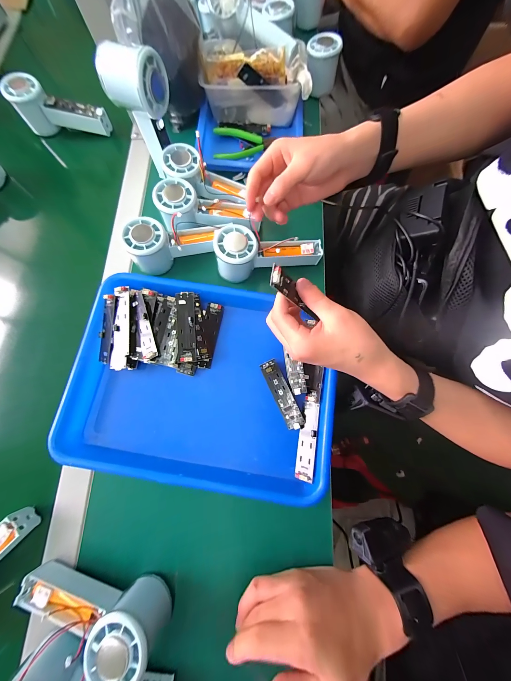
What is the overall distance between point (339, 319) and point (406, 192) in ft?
1.159

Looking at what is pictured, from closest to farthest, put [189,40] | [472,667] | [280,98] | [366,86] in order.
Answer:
1. [472,667]
2. [189,40]
3. [280,98]
4. [366,86]

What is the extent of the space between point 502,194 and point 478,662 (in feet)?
1.496

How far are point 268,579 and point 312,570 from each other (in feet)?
0.167

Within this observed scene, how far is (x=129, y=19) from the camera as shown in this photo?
0.264 metres

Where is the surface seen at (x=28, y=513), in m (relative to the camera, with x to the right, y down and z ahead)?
(-0.273, 0.208, 0.280)

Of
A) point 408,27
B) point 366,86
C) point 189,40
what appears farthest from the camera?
point 366,86

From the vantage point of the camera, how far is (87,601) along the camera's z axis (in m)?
0.240

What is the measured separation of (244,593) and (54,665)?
19.3 cm

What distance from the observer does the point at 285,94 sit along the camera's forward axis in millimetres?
369

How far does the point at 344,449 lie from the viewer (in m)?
0.919

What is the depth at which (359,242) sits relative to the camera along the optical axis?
0.413 m

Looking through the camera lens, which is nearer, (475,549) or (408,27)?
(475,549)

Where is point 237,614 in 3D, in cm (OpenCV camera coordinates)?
(-1.9, 29.0, 24.6)

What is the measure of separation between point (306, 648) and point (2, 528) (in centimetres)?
33.4

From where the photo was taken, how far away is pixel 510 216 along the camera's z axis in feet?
0.723

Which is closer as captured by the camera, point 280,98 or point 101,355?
point 101,355

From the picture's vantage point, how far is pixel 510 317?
0.250m

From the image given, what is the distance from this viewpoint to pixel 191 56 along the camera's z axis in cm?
33.5

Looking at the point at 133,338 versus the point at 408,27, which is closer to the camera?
the point at 133,338

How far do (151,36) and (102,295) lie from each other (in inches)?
13.00

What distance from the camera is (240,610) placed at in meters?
0.242

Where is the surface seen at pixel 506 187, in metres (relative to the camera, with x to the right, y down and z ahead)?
(0.235, -0.144, 0.218)
